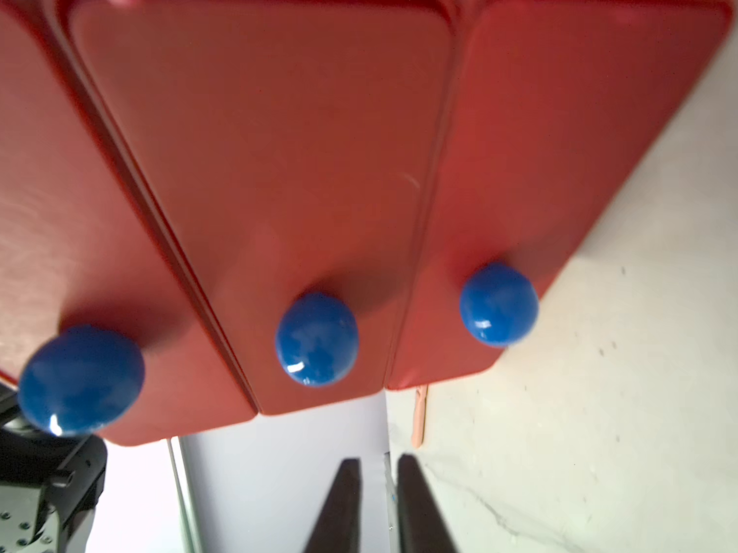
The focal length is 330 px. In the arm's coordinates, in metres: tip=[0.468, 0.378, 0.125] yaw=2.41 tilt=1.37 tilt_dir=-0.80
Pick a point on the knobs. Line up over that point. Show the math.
Knobs: pixel (318, 337)
Going straight down, the gripper lands at: (663, 422)
Offset right in the image ~ -0.030 m
Offset up in the image ~ 0.026 m
Image right, in the arm's axes = (cos(yaw), sin(yaw)) = (cos(2.41), sin(2.41)) = (-0.744, 0.668)
Image up, in the arm's axes = (-sin(yaw), cos(yaw)) = (-0.668, -0.744)
Move = offset right * image right + offset up * image up = -0.030 * (-0.744, 0.668) + 0.026 * (-0.668, -0.744) = (0.005, -0.039) m
New position = tip + move = (0.468, 0.378) + (0.005, -0.039) = (0.473, 0.339) m
Length of the move = sqrt(0.005**2 + (-0.039)**2) = 0.039 m
Already lined up (within 0.02 m)? 0.039 >= 0.02, so no
